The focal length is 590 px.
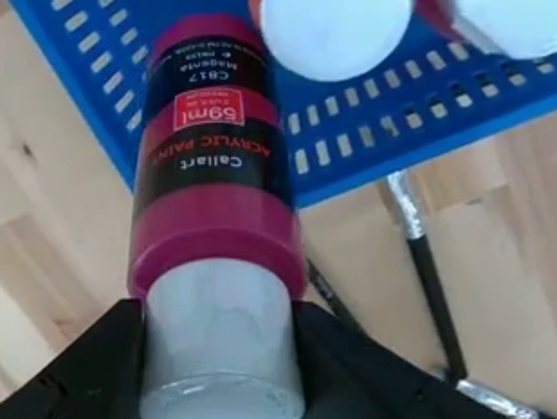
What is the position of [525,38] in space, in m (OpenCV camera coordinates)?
(0.043, -0.030, 0.115)

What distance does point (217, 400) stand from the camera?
8.9 cm

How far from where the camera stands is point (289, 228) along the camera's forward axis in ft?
0.36

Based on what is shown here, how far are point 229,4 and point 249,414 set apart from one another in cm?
15.5

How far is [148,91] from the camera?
137mm

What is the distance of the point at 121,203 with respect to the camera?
0.25 metres

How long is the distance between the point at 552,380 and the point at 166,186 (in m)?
0.25

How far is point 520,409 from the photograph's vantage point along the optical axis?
29.8cm

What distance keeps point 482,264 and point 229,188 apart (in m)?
0.18

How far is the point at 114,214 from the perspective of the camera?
249 millimetres

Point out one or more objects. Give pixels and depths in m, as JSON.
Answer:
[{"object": "magenta bottle", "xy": [213, 168], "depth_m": 0.109}]

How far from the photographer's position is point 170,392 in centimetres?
8.7

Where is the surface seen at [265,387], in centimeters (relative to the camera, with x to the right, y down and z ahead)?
(-0.2, 2.7, 8.8)

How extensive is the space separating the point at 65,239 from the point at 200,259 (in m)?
0.17

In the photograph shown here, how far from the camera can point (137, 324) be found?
0.298 ft

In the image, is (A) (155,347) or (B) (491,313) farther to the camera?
(B) (491,313)

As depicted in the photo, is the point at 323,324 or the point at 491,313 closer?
the point at 323,324

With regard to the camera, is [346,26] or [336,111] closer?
[346,26]
